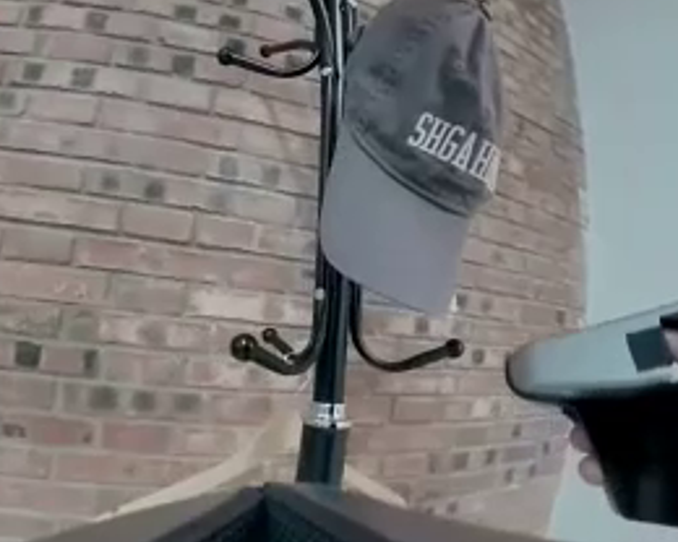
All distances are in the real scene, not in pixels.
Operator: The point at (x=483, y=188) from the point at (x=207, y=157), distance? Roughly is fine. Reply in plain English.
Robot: My estimate is 51 centimeters.
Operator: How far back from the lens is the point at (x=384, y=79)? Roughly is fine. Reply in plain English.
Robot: Close to 28 centimeters.
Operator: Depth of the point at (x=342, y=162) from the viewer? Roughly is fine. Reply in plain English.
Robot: That's 31 centimeters.
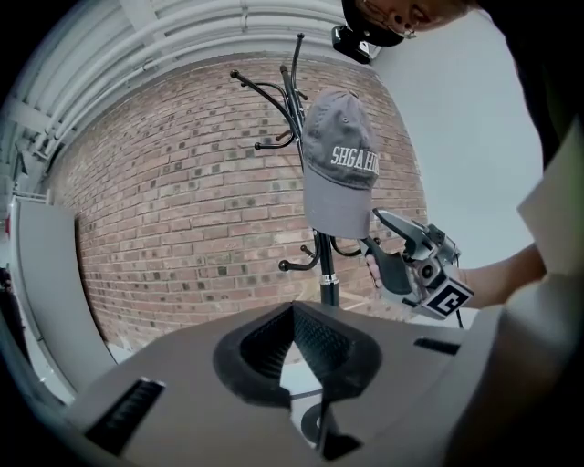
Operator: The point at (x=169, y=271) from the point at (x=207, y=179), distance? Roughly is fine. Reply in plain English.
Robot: My estimate is 50 centimeters.
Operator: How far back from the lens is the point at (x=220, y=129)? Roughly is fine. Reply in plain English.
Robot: Close to 58 centimeters.
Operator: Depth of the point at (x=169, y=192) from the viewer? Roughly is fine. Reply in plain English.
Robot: That's 55 centimeters.
